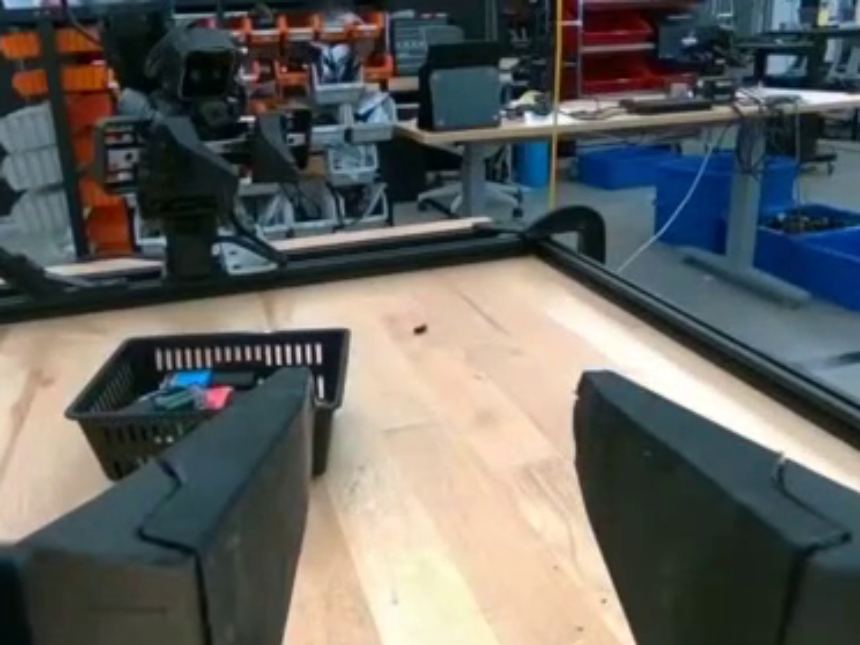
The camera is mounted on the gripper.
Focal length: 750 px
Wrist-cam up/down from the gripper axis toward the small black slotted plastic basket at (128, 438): down
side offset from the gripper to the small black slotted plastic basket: left 15 centimetres
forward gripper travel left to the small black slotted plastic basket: 27 centimetres
